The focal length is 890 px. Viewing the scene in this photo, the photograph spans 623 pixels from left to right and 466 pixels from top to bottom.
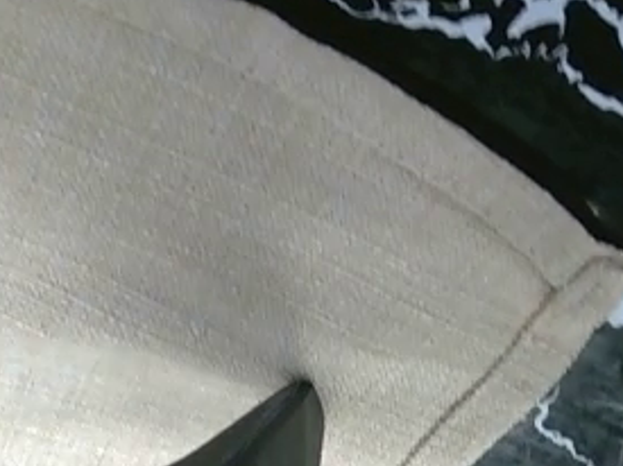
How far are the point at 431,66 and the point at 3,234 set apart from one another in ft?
0.220

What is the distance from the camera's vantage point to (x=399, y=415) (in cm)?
15.0

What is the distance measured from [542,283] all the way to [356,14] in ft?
0.159

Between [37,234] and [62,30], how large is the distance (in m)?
0.033

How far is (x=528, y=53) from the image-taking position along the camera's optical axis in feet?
0.369

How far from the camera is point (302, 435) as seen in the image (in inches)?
5.45

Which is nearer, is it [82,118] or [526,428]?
[82,118]

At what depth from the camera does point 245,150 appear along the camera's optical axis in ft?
0.410

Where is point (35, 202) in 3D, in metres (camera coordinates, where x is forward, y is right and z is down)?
(0.135, -0.038, -0.004)

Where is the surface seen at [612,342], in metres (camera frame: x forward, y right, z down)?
(0.138, 0.049, 0.018)

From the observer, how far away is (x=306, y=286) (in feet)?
0.449

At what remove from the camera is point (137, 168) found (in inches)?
5.08

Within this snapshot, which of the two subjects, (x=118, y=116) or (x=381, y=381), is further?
(x=381, y=381)

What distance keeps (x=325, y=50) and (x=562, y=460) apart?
0.088 metres

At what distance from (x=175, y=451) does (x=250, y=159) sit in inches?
2.50

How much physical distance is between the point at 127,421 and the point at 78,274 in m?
0.032

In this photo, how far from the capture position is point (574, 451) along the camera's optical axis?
15.4 cm

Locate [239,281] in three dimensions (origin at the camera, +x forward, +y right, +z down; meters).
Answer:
(0.138, -0.010, 0.007)

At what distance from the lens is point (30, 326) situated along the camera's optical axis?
148 mm

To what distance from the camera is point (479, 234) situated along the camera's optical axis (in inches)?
5.01

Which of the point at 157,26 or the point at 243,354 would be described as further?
the point at 243,354
